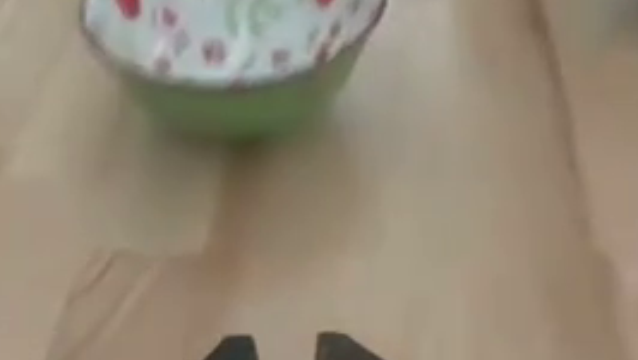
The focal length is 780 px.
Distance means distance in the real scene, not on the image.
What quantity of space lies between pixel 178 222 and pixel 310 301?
6.1 cm

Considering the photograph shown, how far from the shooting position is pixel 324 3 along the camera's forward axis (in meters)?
0.34

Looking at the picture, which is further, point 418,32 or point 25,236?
point 418,32

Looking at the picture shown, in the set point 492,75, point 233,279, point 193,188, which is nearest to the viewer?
point 233,279

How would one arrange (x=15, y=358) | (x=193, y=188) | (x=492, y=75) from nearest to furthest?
(x=15, y=358)
(x=193, y=188)
(x=492, y=75)

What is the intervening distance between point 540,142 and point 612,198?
3.6 centimetres

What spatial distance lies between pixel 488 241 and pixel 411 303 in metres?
0.04

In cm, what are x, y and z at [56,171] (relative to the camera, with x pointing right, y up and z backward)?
(-10.7, 0.4, -30.8)

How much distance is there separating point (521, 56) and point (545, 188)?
82 mm

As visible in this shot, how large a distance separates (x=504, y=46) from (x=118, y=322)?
0.22m

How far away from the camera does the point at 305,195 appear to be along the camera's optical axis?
0.984ft

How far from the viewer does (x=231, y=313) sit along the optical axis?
0.852 ft

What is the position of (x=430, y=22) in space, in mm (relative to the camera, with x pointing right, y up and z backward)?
(50, 73, -382)

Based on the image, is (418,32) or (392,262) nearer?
(392,262)

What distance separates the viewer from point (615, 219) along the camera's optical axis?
29.3cm

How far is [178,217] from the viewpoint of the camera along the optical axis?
29.0 centimetres

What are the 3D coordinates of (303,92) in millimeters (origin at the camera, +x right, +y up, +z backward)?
(-7, 31, -282)

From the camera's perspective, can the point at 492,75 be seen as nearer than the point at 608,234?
No

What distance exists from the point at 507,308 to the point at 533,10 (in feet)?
0.59

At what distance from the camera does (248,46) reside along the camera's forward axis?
353 mm

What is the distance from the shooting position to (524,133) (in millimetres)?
327

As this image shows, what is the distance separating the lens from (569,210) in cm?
29.7

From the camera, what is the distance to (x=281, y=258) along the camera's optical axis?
27.8 cm
